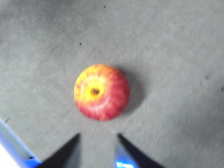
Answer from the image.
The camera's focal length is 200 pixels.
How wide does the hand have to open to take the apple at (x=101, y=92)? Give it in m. 0.073
